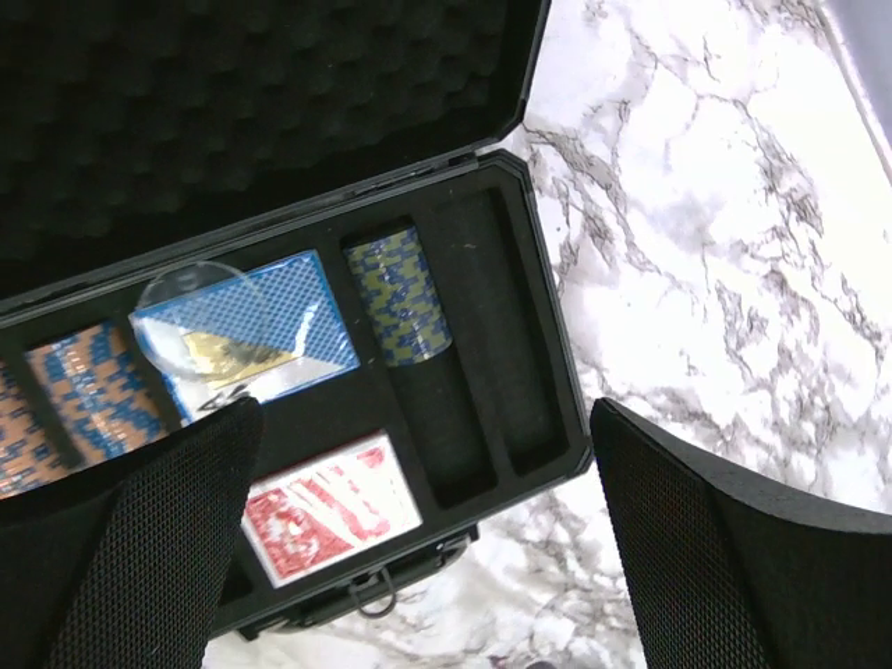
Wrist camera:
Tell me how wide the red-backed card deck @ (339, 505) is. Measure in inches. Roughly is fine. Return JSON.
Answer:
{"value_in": 4}
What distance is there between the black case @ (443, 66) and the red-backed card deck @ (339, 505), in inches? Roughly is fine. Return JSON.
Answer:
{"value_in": 9}
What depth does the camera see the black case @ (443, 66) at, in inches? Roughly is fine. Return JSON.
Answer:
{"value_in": 10}
